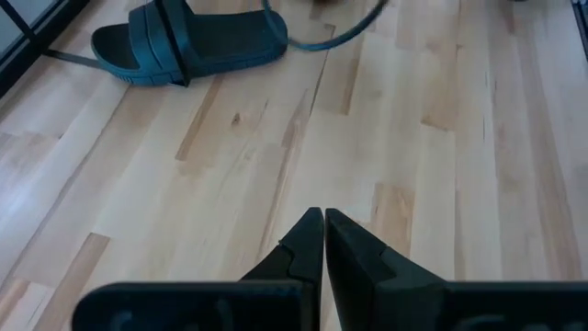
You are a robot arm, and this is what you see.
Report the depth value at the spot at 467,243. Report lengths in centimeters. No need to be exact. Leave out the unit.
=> 29
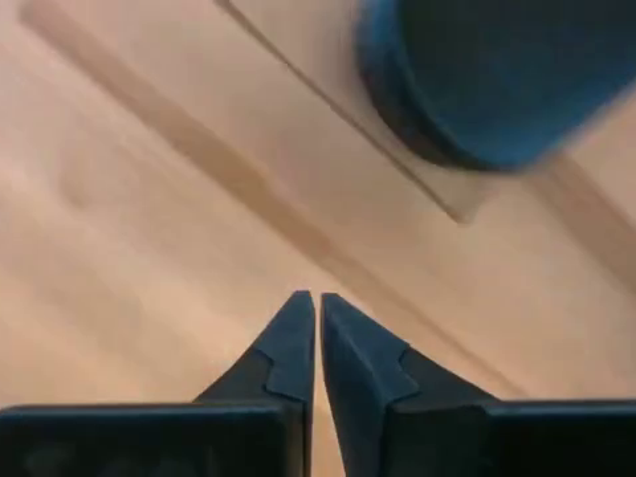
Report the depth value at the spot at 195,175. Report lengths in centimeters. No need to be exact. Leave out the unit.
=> 14
